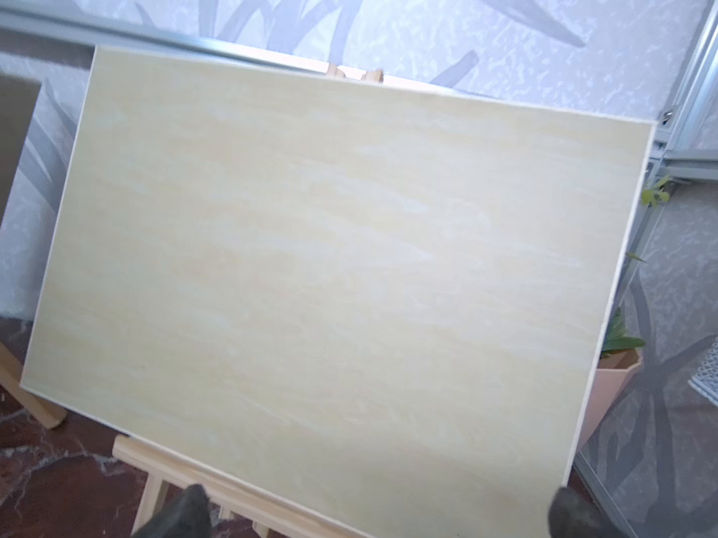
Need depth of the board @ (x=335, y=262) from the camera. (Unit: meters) 0.250
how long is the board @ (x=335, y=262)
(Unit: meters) 0.441
